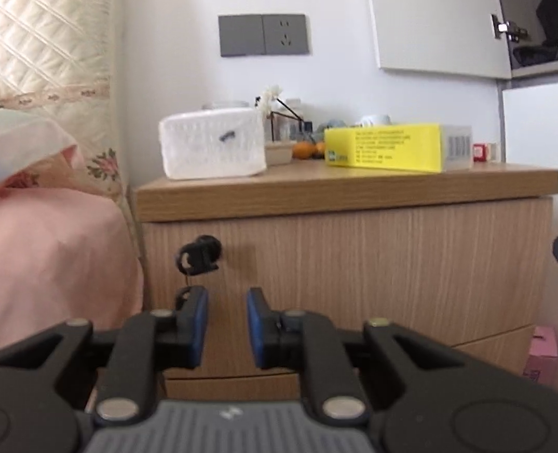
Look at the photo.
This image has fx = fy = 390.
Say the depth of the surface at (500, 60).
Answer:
Somewhere near 73.5 cm.
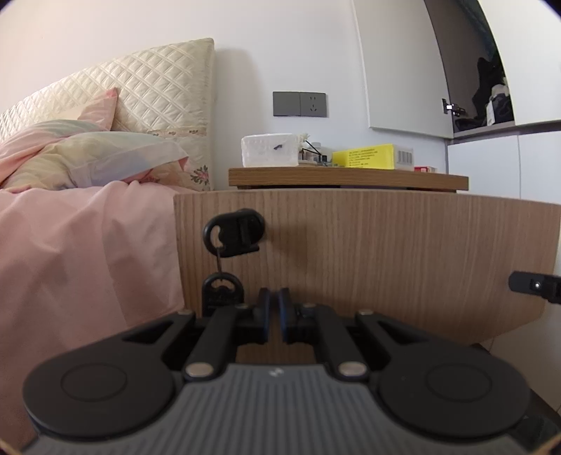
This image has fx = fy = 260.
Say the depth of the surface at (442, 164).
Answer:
Somewhere near 81.3 cm.
